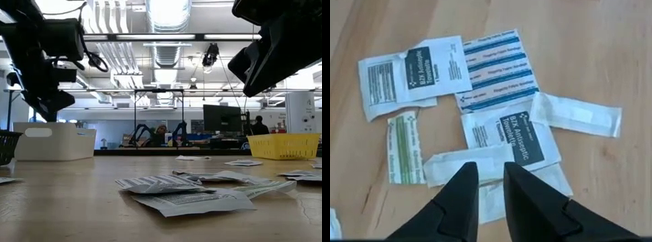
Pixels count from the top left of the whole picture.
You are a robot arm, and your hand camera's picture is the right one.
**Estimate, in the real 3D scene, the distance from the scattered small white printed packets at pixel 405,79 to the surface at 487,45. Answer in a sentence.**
The distance from the scattered small white printed packets at pixel 405,79 to the surface at 487,45 is 6.9cm.

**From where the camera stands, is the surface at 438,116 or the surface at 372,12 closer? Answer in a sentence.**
In this photo, of the surface at 438,116 and the surface at 372,12, the one closer to the camera is the surface at 438,116.

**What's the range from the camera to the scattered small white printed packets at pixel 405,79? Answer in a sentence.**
The scattered small white printed packets at pixel 405,79 is at a depth of 22.1cm.

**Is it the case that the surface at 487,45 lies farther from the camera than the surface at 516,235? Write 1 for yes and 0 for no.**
1

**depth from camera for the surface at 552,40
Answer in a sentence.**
The camera's distance to the surface at 552,40 comes out to 23.4cm.

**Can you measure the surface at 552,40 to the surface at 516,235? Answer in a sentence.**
The surface at 552,40 and the surface at 516,235 are 17.8cm apart.

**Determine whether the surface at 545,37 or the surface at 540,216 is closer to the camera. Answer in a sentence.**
Out of the surface at 545,37 and the surface at 540,216, closest to the camera is the surface at 540,216.

